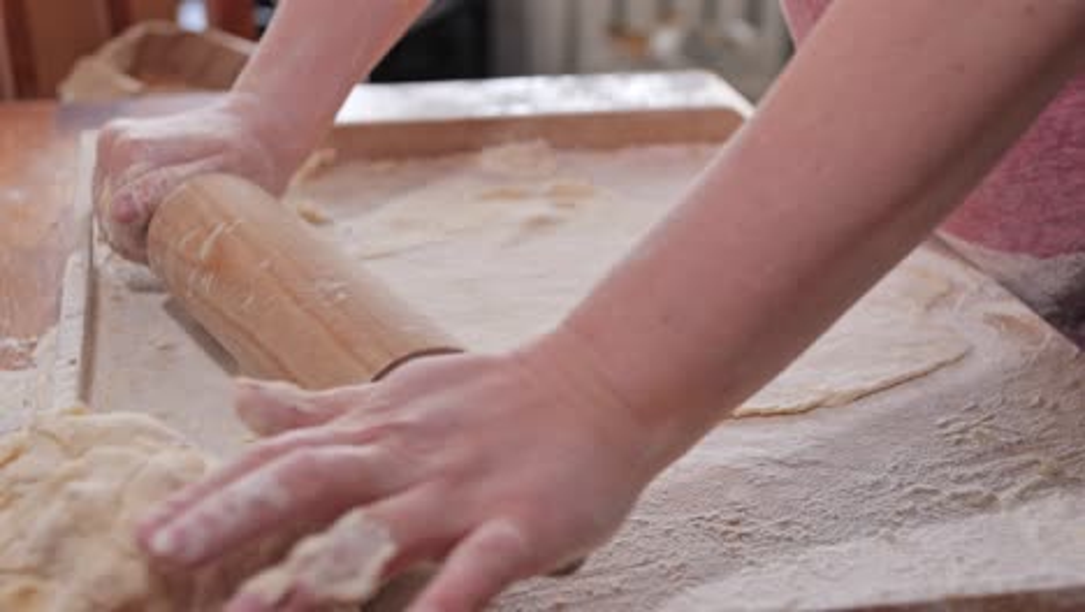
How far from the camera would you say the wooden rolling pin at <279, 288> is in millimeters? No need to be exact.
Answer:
about 1137 mm
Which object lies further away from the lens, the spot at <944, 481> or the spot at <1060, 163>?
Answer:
the spot at <1060, 163>
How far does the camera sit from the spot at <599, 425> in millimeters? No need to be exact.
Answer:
about 917 mm
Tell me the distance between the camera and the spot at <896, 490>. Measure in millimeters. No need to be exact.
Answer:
about 1065 mm
